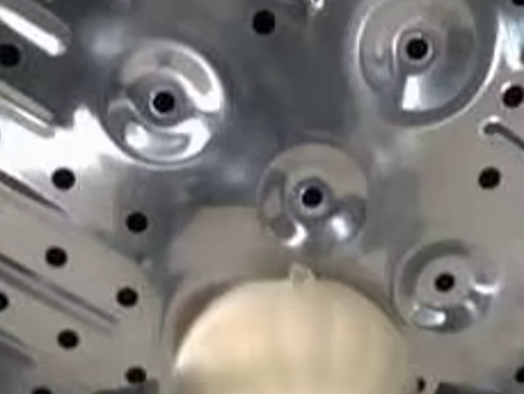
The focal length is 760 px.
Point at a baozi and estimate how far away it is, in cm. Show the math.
Position in the image: (291, 369)
Opposite edges: (172, 367), (415, 367)
Size in the image = 415 - 172 = 243 px
True size ≈ 7.8 cm
Depth = focal length · true size / size in the image = 760 · 7.8 / 243 = 24.4 cm
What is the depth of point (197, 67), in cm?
21.1
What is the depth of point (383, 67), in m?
0.213
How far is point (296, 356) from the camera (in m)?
0.234
